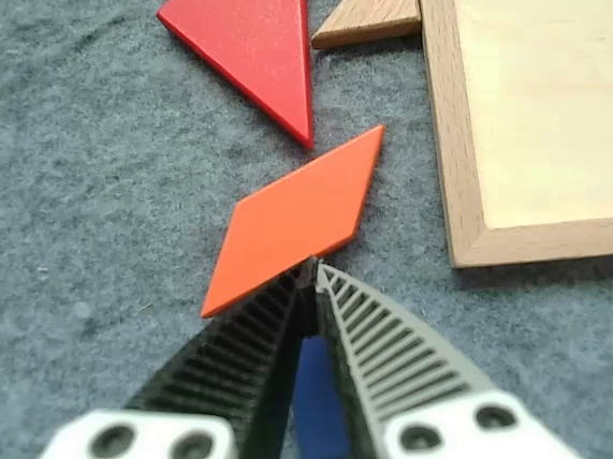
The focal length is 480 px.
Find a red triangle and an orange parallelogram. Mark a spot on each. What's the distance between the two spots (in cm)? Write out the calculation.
Red triangle: at (252, 25), depth ≈ 15.2 cm
Orange parallelogram: at (296, 220), depth ≈ 13.8 cm
Gap in the image plane ≈ 6.2 cm
Depth gap = 15.2 - 13.8 = 1.4 cm
Total distance = √(gap in the image plane² + depth gap²) = √(6.2² + 1.4²) = 6.4 cm
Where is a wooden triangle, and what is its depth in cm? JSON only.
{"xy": [377, 10], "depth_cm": 14.9}
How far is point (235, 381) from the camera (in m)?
0.09
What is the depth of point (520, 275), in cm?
13.7
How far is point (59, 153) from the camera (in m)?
0.16
